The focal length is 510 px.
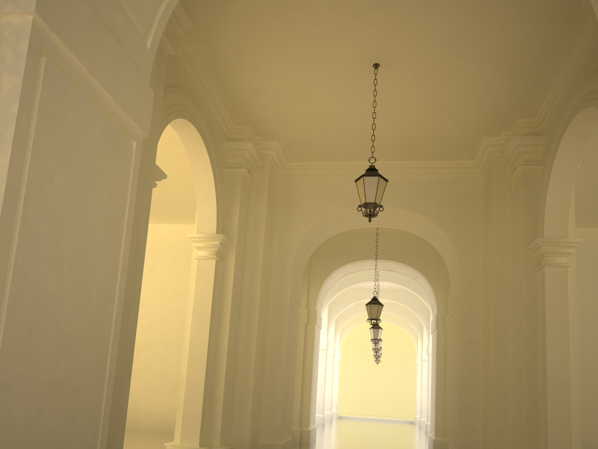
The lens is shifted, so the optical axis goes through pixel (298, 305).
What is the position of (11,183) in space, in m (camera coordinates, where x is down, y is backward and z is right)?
(-0.67, -2.81, -1.58)

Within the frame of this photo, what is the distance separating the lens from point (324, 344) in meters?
24.5

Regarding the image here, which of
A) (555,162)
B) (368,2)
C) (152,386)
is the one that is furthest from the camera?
(152,386)

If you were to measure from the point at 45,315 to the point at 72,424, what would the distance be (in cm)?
80

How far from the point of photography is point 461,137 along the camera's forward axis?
997 cm

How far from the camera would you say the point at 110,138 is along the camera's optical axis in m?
3.80

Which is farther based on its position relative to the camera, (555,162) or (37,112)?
(555,162)

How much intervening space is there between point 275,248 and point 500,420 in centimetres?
577

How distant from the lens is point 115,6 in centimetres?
378

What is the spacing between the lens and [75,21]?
3.27m

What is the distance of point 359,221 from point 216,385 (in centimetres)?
539

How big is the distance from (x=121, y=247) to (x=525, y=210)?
7401 millimetres

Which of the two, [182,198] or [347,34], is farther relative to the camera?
[182,198]

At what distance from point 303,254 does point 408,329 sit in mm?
20761

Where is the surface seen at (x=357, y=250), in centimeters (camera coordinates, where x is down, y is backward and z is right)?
(-172, -1578, 179)

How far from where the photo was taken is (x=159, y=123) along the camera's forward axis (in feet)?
20.7

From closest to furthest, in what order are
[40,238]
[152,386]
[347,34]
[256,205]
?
[40,238] → [347,34] → [256,205] → [152,386]

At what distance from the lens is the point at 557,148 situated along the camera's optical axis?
25.8 ft

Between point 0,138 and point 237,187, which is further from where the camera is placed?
point 237,187

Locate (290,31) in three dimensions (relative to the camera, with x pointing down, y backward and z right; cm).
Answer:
(-392, -732, -12)

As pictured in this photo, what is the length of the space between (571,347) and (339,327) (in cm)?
2010

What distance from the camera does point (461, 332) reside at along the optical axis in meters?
10.5

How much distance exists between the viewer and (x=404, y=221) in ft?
38.8
